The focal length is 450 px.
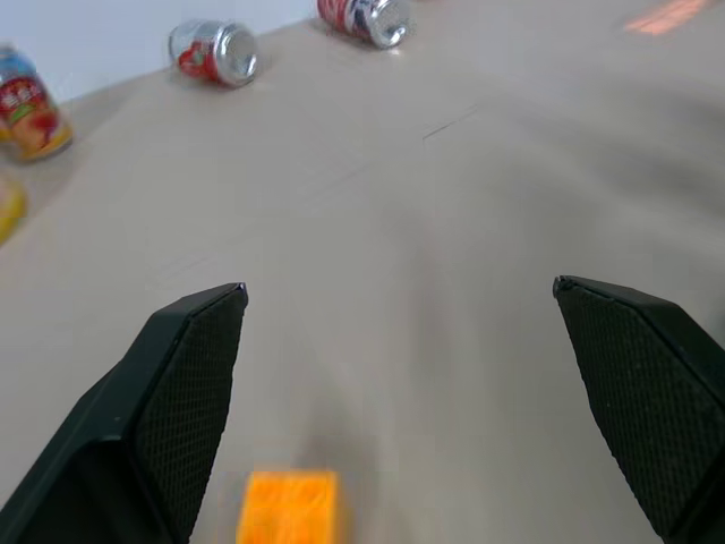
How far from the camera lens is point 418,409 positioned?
0.213m

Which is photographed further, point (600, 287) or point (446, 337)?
point (446, 337)

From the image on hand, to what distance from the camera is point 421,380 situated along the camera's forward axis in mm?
224

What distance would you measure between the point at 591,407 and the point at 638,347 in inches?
0.82

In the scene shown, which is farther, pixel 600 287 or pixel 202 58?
pixel 202 58

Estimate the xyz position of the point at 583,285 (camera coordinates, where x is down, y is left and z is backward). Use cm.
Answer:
(0.2, -4.6, -9.2)

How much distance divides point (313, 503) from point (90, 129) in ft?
1.679

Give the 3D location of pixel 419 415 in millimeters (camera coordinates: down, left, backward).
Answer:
(67, -27, -211)

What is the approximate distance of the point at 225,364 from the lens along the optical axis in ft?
0.287

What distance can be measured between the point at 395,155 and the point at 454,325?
0.193 meters

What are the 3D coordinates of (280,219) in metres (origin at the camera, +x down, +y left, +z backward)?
(-0.042, 0.063, -0.339)

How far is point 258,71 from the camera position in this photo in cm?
55.6

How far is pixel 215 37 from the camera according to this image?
467 millimetres

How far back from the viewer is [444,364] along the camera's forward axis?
22.7 cm

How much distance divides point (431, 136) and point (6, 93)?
1.248ft

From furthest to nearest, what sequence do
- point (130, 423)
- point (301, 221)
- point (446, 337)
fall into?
point (301, 221)
point (446, 337)
point (130, 423)

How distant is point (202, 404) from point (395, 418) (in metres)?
0.152

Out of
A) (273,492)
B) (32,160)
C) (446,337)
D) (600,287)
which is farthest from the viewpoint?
(32,160)

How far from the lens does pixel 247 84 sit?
1.738 ft

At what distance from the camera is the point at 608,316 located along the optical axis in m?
0.081

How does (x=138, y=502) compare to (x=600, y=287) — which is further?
(x=600, y=287)

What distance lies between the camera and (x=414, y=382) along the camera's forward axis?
0.224 metres
